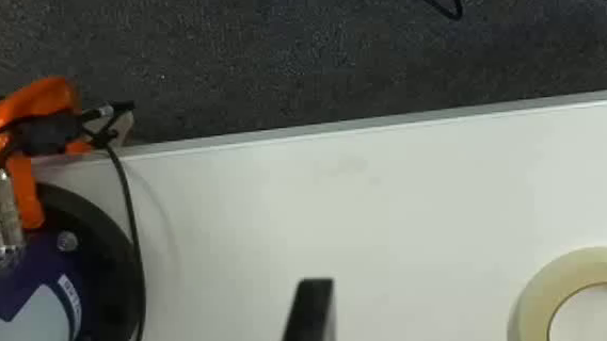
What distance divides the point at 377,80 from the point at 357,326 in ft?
2.785

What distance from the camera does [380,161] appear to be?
55.2 centimetres

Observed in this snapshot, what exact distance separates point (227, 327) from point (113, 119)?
0.174m

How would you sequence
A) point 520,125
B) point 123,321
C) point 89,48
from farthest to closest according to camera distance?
point 89,48
point 123,321
point 520,125

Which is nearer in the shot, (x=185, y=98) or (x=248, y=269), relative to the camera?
(x=248, y=269)

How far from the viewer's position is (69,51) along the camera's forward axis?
1.404m

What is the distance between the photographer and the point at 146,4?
54.01 inches

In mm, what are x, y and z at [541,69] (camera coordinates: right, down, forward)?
(424, -180, 1364)

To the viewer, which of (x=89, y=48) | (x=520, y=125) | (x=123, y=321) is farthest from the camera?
(x=89, y=48)

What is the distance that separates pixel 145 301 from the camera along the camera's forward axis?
595 millimetres

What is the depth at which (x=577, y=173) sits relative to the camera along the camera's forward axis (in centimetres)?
54.6

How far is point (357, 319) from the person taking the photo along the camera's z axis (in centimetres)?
58.9

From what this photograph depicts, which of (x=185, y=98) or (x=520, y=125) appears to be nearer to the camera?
(x=520, y=125)

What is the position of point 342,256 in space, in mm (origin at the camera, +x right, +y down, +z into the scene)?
(30, 64, 575)

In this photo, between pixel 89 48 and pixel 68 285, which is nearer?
pixel 68 285

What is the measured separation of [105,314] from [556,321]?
335 mm

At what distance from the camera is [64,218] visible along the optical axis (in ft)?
1.877

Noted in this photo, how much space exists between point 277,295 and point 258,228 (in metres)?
0.056

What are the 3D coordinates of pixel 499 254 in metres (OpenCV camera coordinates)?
(0.146, 0.062, 0.567)

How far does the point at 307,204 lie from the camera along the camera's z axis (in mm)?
564

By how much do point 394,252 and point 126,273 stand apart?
0.193m

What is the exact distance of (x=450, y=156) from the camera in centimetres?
54.8

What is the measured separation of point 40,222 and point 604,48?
3.554 feet
